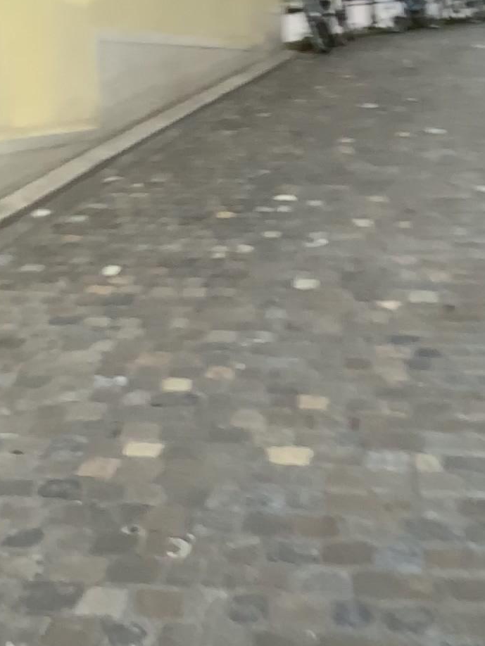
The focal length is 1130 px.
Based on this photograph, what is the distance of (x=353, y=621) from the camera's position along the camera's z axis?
208 cm

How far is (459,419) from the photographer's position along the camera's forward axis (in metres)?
2.88

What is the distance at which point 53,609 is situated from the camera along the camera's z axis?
2.13 m

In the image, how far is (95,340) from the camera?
347 centimetres

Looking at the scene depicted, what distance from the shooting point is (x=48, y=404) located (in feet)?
9.91

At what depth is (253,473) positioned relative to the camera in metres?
2.64

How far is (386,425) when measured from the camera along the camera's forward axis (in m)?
2.86

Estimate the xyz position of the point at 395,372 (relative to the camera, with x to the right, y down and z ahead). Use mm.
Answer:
(435, 140, 3180)

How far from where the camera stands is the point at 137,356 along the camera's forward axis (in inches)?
131

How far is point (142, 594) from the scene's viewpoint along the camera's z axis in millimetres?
2175
